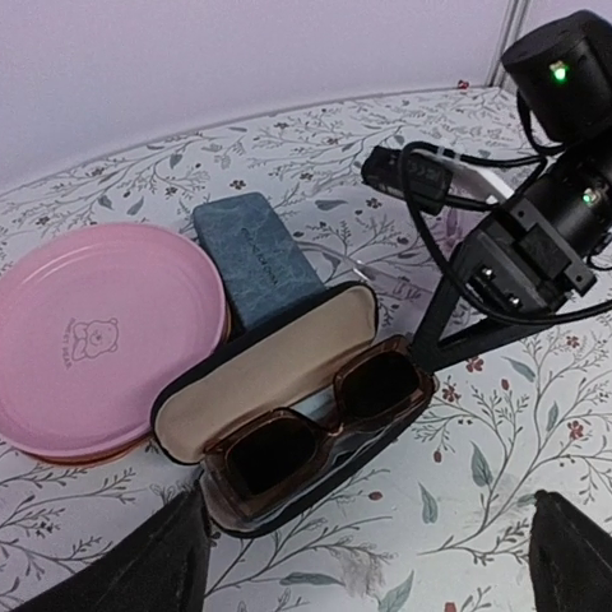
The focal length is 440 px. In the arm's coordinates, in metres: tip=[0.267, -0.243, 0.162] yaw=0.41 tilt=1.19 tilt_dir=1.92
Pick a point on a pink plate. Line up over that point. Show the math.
Pink plate: pixel (114, 306)
Spot straight below the gripper: (323, 579)
Gap right in the picture: about -0.167 m
Gap up in the picture: about 0.161 m
Picture right, in the arm's axes = (cos(yaw), sin(yaw)) = (cos(0.41), sin(0.41)) = (0.917, 0.399)
Picture up, in the arm's axes = (-sin(yaw), cos(yaw)) = (-0.399, 0.917)
Move = gap right * picture right + gap up * picture up = -0.167 * (0.917, 0.399) + 0.161 * (-0.399, 0.917) = (-0.217, 0.081) m
Goal = tip + move = (0.267, -0.243) + (-0.217, 0.081) = (0.050, -0.162) m
Length of the move = sqrt((-0.217)^2 + 0.081^2) = 0.232 m
Lined up before moving (within 0.02 m)? 0.232 >= 0.02, so no
